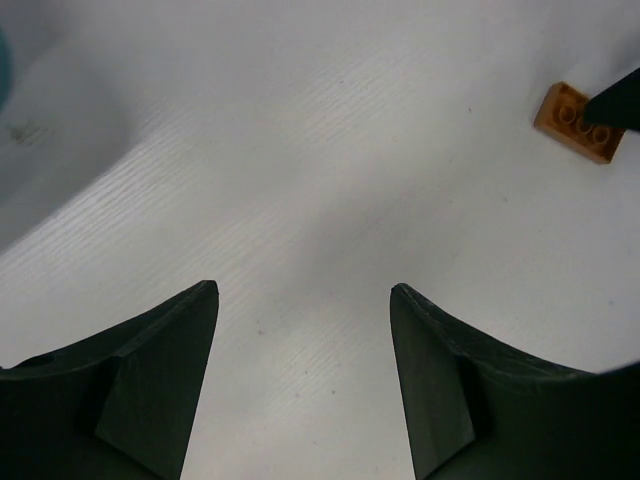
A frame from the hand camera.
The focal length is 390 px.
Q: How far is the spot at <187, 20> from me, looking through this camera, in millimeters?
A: The depth is 221mm.
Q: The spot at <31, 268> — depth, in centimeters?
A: Maybe 22.3cm.
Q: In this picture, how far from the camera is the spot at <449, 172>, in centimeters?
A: It's 26.5cm away.
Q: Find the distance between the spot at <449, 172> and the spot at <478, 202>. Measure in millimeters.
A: 31mm or so.
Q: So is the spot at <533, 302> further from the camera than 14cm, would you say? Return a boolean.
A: true
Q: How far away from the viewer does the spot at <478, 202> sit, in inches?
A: About 10.7in from the camera.
